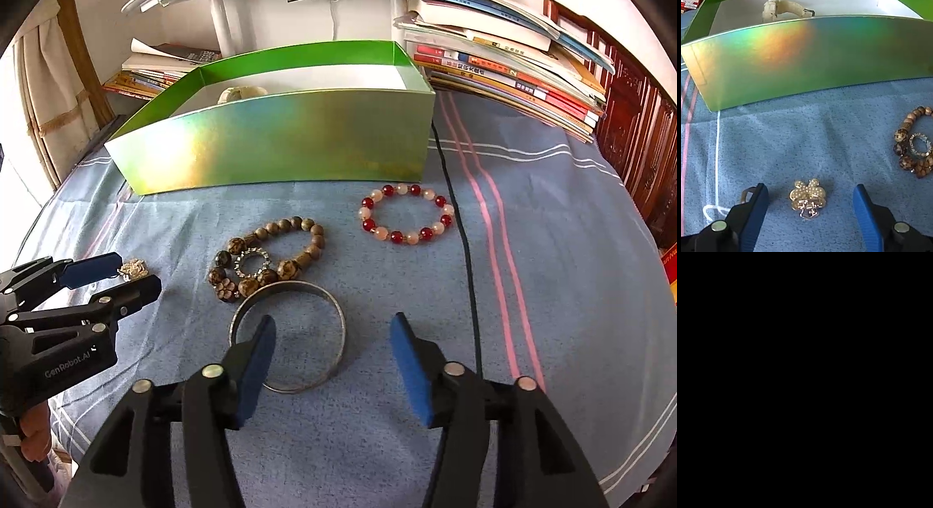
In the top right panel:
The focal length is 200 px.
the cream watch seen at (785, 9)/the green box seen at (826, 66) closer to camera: the green box
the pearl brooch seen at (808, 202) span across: 0.8 inches
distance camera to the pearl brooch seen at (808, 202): 4.6 inches
